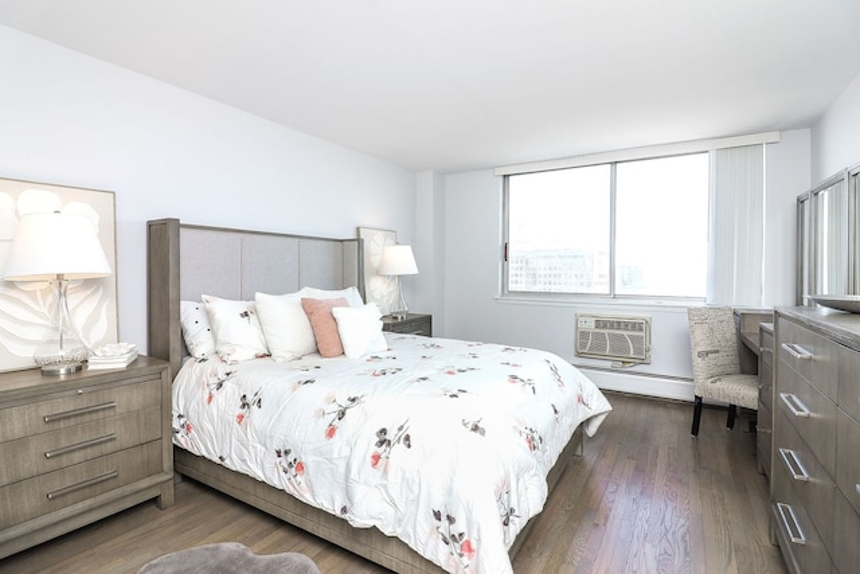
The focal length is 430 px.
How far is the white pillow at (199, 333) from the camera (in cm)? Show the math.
Endpoints: (188, 300), (203, 358)
Physical size ≈ 35.7 cm
Size in pixels = √((203 - 188)² + (358 - 300)²) = 60 px
Depth = focal length · physical size / size in pixels = 430 · 35.7 / 60 = 255.9 cm
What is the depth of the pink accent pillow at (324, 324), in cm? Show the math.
Endpoints: (326, 298), (326, 357)
Physical size ≈ 36.4 cm
Size in pixels = 357 - 298 = 59 px
Depth = focal length · physical size / size in pixels = 430 · 36.4 / 59 = 265.3 cm
